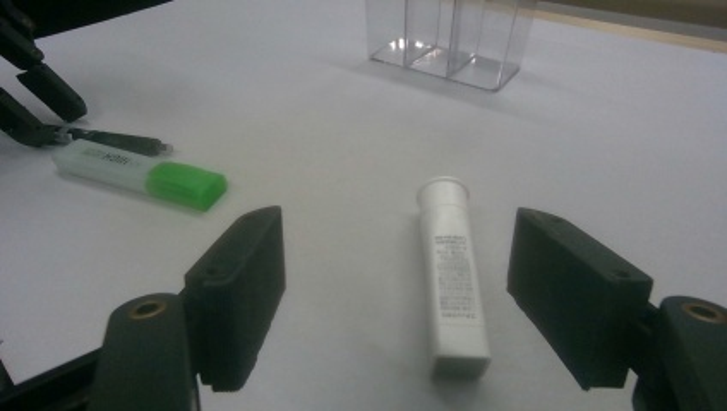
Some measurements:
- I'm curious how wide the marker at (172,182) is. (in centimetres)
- 2.2 centimetres
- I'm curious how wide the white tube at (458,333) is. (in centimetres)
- 2.0 centimetres
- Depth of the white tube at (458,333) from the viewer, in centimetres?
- 13.3 centimetres
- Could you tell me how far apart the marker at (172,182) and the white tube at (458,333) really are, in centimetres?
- 17.3 centimetres
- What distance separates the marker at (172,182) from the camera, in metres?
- 0.211 metres
